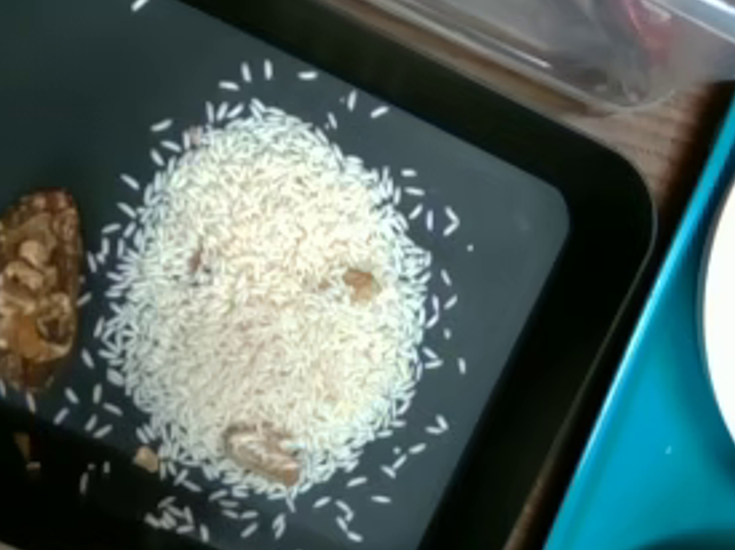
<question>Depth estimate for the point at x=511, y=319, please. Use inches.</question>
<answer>~12 in</answer>
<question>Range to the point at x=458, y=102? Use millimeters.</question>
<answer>~297 mm</answer>
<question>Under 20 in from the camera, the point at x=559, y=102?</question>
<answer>yep</answer>
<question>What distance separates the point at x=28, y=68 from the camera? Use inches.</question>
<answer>~11 in</answer>
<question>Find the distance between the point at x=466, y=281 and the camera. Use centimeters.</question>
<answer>~31 cm</answer>
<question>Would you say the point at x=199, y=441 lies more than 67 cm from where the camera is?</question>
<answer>nope</answer>
